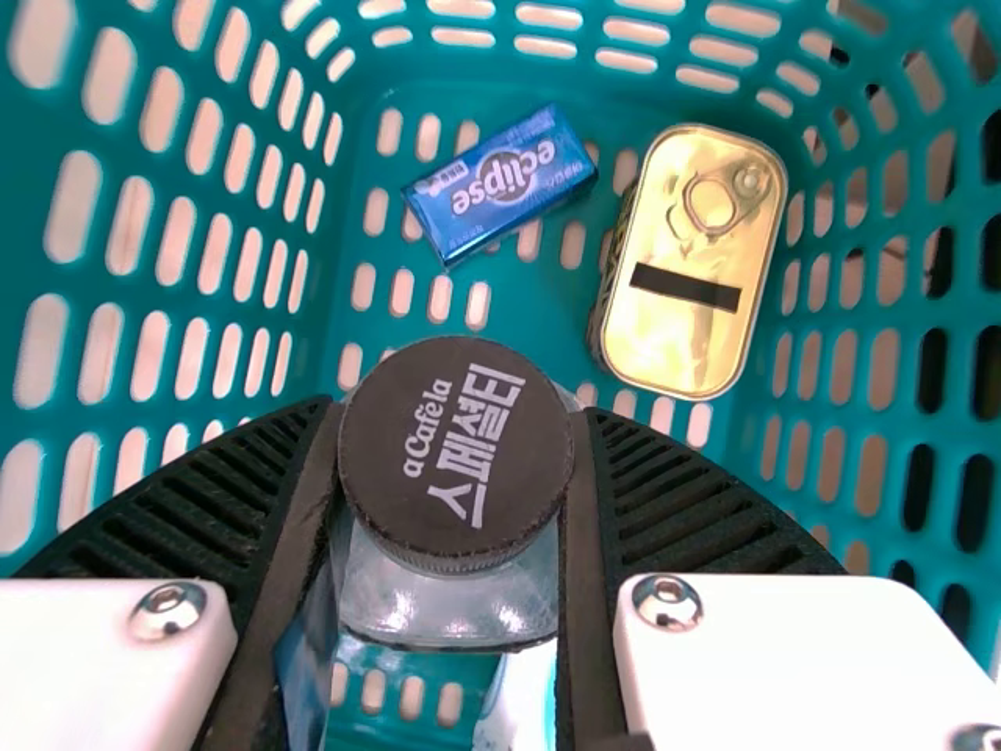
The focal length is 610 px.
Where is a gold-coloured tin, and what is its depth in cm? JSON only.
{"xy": [699, 218], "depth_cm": 23.1}
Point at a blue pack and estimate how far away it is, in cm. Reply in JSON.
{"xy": [534, 165], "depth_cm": 25.5}
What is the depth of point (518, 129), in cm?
25.6
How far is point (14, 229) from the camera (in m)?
0.124
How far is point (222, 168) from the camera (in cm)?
18.7
